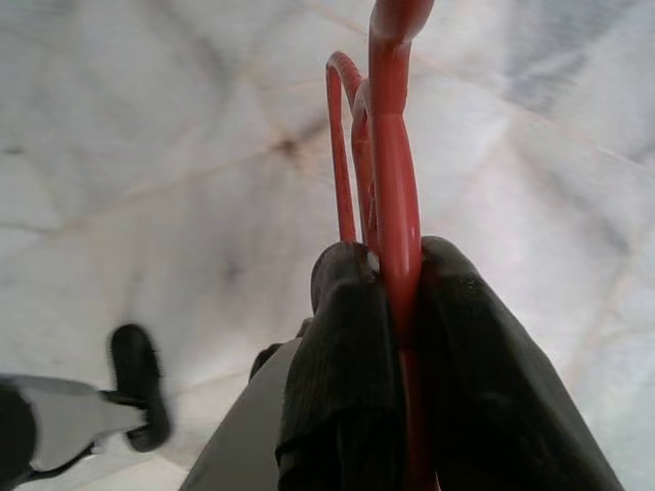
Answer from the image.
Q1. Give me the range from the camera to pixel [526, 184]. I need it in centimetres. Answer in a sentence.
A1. From the lens, pixel [526, 184] is about 64.5 cm away.

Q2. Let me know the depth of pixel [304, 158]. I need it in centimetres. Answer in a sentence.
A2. The camera is separated from pixel [304, 158] by 65.5 cm.

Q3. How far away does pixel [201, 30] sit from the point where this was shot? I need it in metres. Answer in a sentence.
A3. Looking through the camera, pixel [201, 30] is about 0.675 m away.

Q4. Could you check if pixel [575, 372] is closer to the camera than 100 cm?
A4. Yep

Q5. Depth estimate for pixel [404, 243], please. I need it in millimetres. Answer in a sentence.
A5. In camera coordinates, pixel [404, 243] has a depth of 76 mm.

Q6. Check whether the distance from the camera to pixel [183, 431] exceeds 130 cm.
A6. Nope

